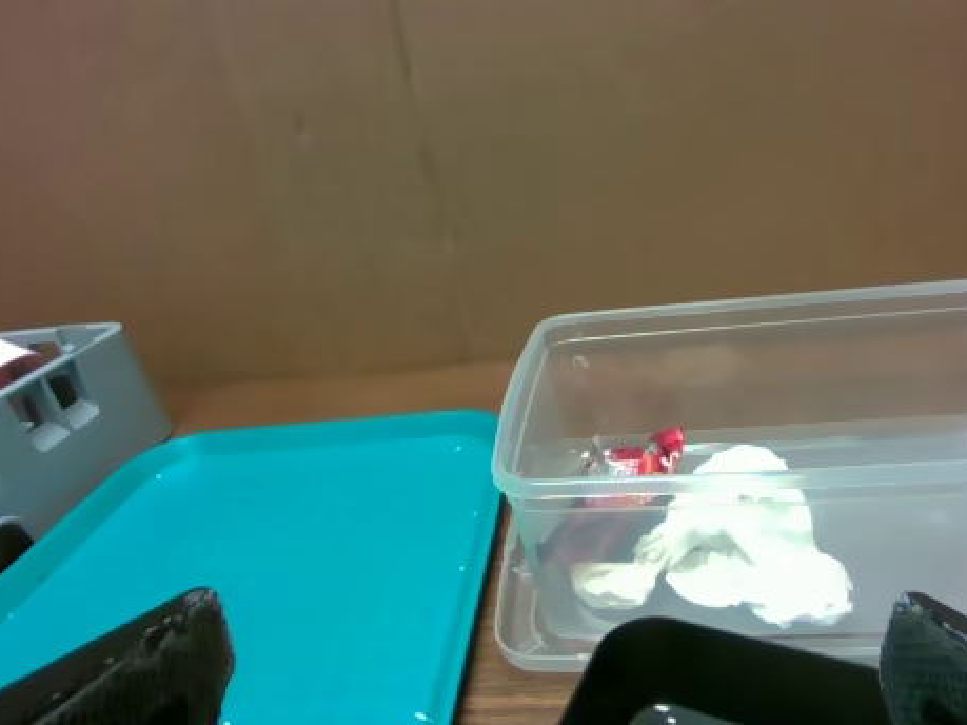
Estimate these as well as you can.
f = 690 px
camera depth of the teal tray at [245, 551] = 43cm.
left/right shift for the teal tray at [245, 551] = Left 19cm.
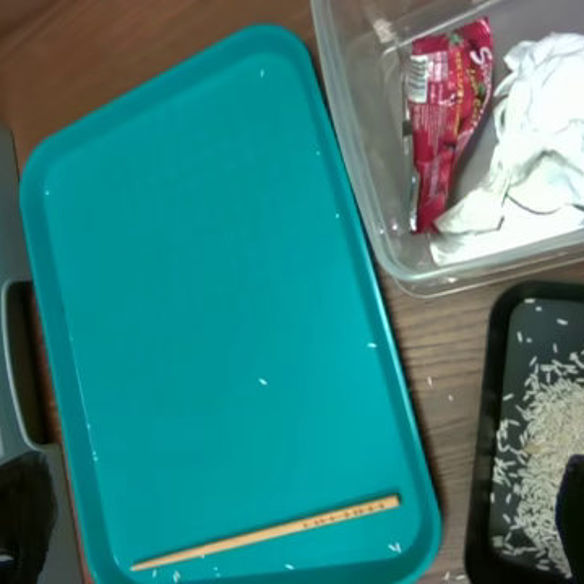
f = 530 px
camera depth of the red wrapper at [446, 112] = 33cm.
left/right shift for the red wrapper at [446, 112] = Right 9cm.
